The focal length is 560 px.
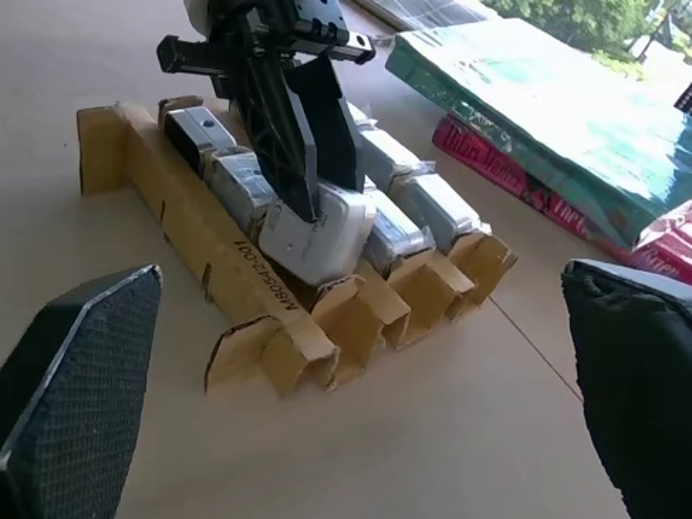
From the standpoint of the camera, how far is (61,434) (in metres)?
0.062

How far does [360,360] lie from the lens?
9.67 inches

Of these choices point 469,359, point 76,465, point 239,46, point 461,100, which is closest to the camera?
point 76,465

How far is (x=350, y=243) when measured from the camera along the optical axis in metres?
0.219

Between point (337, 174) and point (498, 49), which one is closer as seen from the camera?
point (337, 174)

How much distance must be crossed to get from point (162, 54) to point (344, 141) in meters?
0.083

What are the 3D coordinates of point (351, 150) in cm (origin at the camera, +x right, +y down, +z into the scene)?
(0.2, -4.5, 23.1)

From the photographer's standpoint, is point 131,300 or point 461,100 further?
point 461,100

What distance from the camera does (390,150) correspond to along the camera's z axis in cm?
30.0

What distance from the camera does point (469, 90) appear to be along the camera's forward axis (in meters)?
0.406

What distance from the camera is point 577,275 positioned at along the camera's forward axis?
97mm

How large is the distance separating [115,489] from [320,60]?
0.203m

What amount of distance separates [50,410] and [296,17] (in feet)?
0.603

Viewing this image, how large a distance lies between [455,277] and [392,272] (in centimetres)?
3.4

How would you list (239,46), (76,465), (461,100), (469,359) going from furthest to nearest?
(461,100) > (469,359) > (239,46) > (76,465)

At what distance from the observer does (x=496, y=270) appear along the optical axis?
0.281m

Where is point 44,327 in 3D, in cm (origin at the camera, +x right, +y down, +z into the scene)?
(-3.8, 0.9, 6.8)

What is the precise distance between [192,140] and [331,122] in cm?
6.4

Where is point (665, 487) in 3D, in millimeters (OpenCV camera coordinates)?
(40, 29, 74)

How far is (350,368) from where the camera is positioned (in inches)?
9.75

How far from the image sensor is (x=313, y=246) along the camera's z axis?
22.1 centimetres

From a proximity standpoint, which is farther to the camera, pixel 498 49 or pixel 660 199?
pixel 498 49

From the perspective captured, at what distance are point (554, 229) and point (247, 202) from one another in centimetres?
26.4
